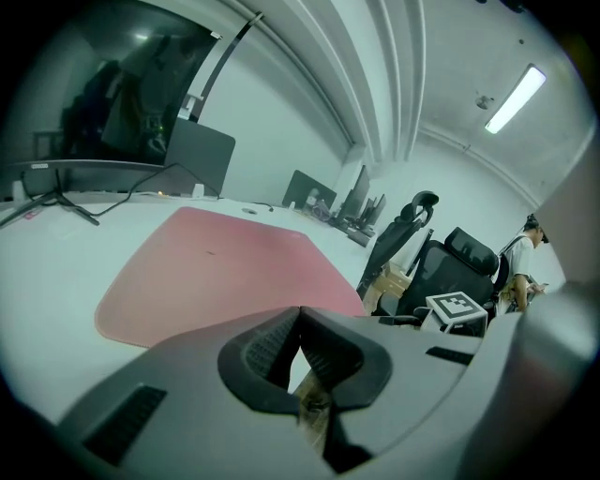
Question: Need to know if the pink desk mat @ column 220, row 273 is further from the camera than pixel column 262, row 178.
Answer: no

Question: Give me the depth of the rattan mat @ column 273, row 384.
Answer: This photo doesn't show any rattan mat.

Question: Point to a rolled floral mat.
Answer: I can't see the rolled floral mat here.

